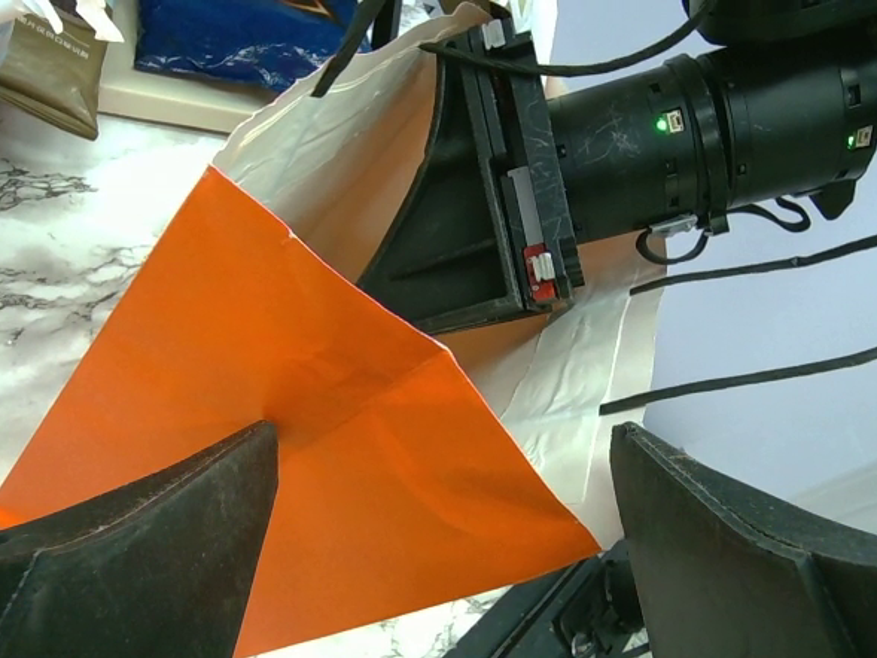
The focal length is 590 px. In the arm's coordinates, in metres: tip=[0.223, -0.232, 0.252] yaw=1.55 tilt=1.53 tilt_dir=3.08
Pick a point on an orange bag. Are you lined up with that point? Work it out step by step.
Orange bag: at (413, 506)
Spot straight below the gripper: (128, 608)
Error right in the picture ≈ 0.001 m
Error up in the picture ≈ -0.015 m, ignoring height (the point only appears above the landing spot because of the viewpoint)
Picture right, in the arm's axes = (cos(yaw), sin(yaw)) = (cos(1.55), sin(1.55)) = (0.021, 1.000)
Picture up, in the arm's axes = (-sin(yaw), cos(yaw)) = (-1.000, 0.021)
Move = error right × picture right + error up × picture up = 0.001 × (0.021, 1.000) + (-0.015) × (-1.000, 0.021) = (0.015, 0.001) m
New position = tip + move = (0.223, -0.232) + (0.015, 0.001) = (0.238, -0.231) m
Length of the move = √(0.015² + 0.001²) = 0.015 m
Lined up (within 0.02 m)? 0.015 < 0.02, so yes
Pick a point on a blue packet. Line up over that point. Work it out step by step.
Blue packet: at (267, 43)
Spot straight below the gripper: (128, 608)
Error right in the picture ≈ -0.055 m, ignoring height (the point only appears right of the landing spot because of the viewpoint)
Error up in the picture ≈ 0.375 m
Picture right, in the arm's axes = (cos(yaw), sin(yaw)) = (cos(1.55), sin(1.55)) = (0.021, 1.000)
Picture up, in the arm's axes = (-sin(yaw), cos(yaw)) = (-1.000, 0.021)
Move = error right × picture right + error up × picture up = -0.055 × (0.021, 1.000) + 0.375 × (-1.000, 0.021) = (-0.376, -0.047) m
New position = tip + move = (0.223, -0.232) + (-0.376, -0.047) = (-0.153, -0.279) m
Length of the move = √((-0.376)² + (-0.047)²) = 0.379 m
Lined up to begin with (within 0.02 m)? 0.379 ≥ 0.02, so no
